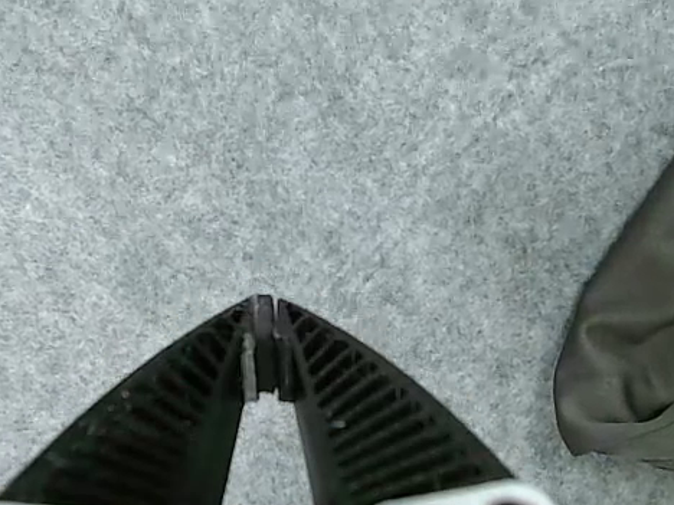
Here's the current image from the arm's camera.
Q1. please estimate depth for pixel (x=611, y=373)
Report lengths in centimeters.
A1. 28.1cm.

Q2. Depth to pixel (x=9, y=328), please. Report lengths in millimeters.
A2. 272mm.

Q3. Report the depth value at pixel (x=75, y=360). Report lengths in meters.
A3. 0.276m.

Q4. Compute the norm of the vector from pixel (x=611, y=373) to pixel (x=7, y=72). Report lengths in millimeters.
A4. 272mm.

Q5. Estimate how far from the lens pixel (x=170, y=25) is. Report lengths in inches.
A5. 9.6in.

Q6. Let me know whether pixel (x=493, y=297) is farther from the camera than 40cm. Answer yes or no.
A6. No.

